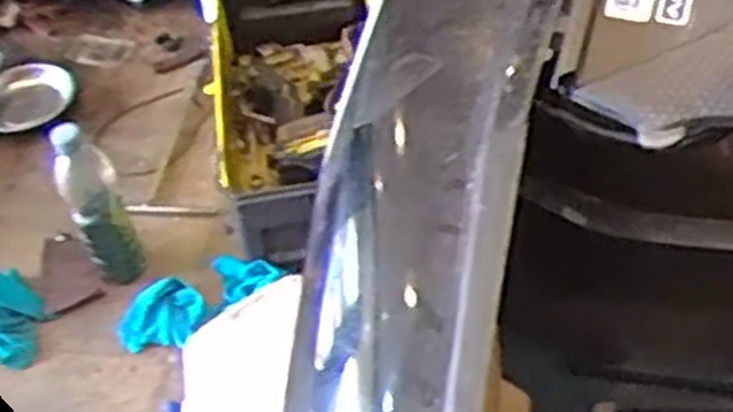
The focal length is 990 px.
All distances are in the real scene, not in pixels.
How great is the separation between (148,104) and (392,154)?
4.798ft

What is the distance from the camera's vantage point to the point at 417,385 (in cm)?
30.9

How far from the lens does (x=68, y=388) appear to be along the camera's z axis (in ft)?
4.049

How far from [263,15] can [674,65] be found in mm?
1368

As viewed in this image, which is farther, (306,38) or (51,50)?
(51,50)

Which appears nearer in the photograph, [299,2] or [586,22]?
[586,22]

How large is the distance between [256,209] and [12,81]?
2.564 ft

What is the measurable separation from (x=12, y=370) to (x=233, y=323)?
14.53 inches

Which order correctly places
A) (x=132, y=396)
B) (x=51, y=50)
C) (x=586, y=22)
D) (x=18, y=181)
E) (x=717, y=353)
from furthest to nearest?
(x=51, y=50)
(x=18, y=181)
(x=132, y=396)
(x=717, y=353)
(x=586, y=22)

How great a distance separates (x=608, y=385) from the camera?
467 mm

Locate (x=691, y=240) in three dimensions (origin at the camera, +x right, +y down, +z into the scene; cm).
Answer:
(12.4, 1.3, 37.5)

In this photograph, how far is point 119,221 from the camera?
1317mm

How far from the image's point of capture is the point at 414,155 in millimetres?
346

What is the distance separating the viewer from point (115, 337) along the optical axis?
4.204 ft

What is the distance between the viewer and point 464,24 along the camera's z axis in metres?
0.367

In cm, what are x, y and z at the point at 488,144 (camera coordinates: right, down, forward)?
(4.1, -2.1, 33.5)

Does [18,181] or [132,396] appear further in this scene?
[18,181]

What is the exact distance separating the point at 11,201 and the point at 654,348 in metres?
1.312

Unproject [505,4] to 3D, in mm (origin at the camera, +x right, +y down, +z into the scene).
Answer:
(51, -74, 363)

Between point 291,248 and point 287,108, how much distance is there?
1.026 feet

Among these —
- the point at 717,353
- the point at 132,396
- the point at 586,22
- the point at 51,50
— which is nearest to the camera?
the point at 586,22

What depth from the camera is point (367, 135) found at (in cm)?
36.3

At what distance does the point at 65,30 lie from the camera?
6.744ft
